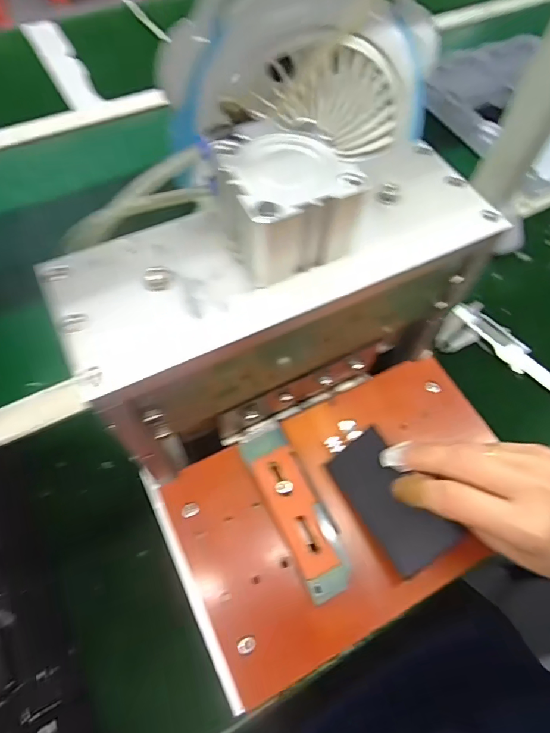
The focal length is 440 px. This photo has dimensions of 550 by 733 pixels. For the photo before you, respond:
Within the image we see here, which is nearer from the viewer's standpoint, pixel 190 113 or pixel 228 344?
pixel 228 344

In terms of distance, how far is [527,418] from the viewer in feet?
1.525

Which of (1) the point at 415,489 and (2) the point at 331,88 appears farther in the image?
(2) the point at 331,88

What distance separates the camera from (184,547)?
0.275 meters

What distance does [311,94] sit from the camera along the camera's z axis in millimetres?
379

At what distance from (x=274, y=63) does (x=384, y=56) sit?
0.097 m

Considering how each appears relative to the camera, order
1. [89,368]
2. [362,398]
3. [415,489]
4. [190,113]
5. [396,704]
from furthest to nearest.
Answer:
[396,704] → [190,113] → [362,398] → [415,489] → [89,368]

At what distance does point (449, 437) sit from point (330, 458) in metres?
0.087

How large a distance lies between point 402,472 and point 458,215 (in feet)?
0.491

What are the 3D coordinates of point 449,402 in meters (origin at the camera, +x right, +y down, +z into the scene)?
(0.130, 0.027, 0.324)

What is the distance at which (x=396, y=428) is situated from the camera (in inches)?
12.40

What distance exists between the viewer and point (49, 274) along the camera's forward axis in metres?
0.203

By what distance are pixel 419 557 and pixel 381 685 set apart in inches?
10.80

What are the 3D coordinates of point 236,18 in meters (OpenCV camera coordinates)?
(-0.031, -0.276, 0.346)

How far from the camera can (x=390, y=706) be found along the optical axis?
42.5 centimetres

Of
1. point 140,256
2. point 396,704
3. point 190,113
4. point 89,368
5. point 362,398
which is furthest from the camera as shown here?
point 396,704

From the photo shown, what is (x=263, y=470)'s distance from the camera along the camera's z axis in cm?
28.5

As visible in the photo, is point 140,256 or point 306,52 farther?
point 306,52

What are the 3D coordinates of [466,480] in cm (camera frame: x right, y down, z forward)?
(10.4, 6.2, 23.7)

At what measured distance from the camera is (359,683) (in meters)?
0.438

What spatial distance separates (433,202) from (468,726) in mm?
459

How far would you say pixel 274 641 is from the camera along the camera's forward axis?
256 mm

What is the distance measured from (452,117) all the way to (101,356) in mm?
664
